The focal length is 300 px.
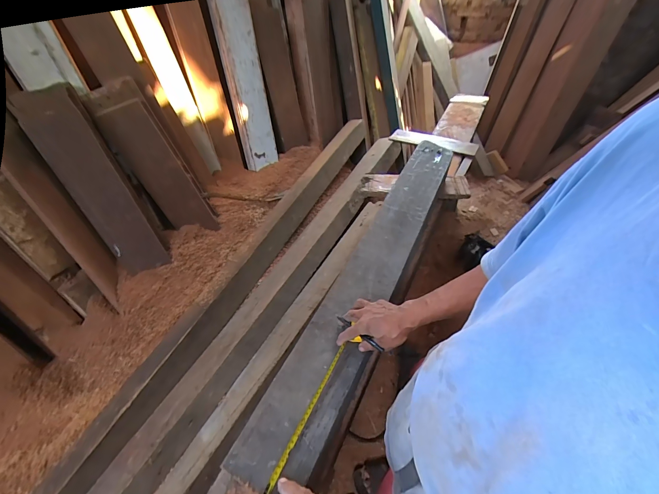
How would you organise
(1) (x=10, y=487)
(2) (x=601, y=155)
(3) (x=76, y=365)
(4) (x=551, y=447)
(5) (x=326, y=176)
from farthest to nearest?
1. (5) (x=326, y=176)
2. (3) (x=76, y=365)
3. (1) (x=10, y=487)
4. (2) (x=601, y=155)
5. (4) (x=551, y=447)

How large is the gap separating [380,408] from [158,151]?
1.230 metres

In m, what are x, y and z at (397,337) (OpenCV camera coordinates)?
(0.128, 0.170, 0.561)

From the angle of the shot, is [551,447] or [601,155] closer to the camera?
[551,447]

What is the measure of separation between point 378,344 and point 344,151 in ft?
3.543

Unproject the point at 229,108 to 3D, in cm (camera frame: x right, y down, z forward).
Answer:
(-35.5, -49.0, 106.0)

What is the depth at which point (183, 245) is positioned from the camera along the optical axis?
100.0 centimetres

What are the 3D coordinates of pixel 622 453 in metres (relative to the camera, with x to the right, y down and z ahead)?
(0.159, 0.113, 0.163)

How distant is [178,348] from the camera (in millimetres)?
864

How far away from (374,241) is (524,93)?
1981mm

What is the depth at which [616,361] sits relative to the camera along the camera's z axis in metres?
0.181

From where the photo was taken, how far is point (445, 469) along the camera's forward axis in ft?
1.123

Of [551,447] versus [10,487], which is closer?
[551,447]

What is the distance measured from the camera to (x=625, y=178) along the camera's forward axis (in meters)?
0.217

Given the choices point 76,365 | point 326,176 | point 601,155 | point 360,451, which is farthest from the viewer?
point 326,176

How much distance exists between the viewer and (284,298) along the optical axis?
1.039 metres

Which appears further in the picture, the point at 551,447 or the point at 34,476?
the point at 34,476

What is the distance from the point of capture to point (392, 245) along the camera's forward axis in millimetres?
837

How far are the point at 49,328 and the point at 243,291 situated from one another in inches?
21.70

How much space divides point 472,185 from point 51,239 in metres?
2.210

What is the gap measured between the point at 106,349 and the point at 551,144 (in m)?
2.754

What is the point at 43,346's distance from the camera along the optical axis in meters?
0.881

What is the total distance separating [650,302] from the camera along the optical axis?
0.172 metres
